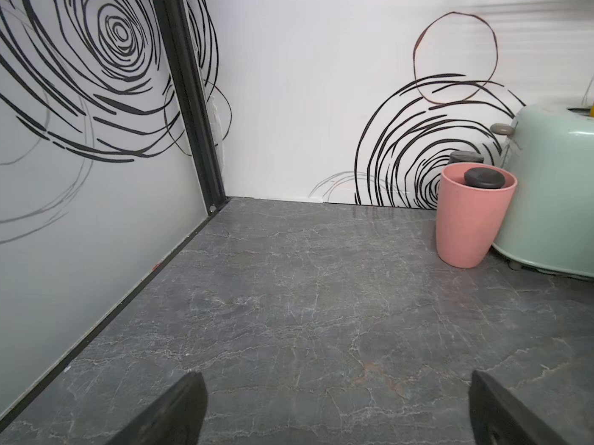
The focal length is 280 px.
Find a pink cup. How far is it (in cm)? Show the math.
Pixel: (471, 210)
Edge pixels: (438, 201), (499, 226)
Size in the image = √((499 − 438)² + (226 − 201)²) = 66 px
Actual size ≈ 7.0 cm
Depth = focal length × actual size ÷ size in the image = 280 × 7.0 ÷ 66 = 29.7 cm
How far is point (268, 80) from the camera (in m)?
0.48
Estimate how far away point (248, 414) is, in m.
0.21
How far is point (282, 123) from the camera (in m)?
0.51
